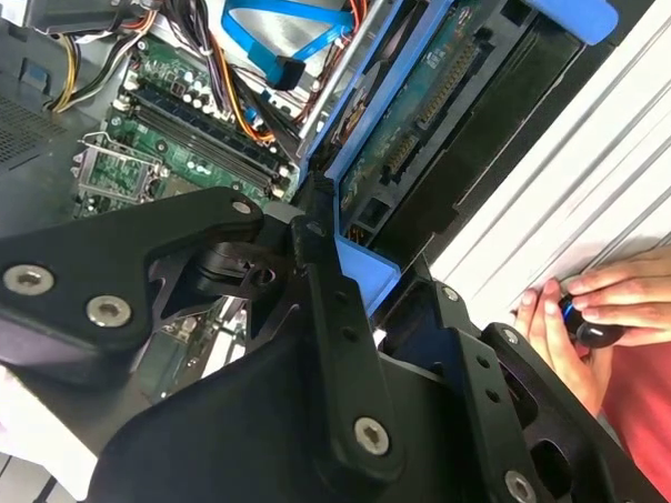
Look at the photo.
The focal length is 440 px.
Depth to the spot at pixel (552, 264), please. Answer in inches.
roughly 18.4 in
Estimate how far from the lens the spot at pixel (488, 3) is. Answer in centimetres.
roughly 10.2 cm
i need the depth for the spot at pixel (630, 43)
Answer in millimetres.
roughly 359 mm
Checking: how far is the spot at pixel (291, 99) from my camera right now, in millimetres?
roughly 332 mm
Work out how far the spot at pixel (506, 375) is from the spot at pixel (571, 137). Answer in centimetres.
roughly 35.6 cm
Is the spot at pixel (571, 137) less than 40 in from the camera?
yep
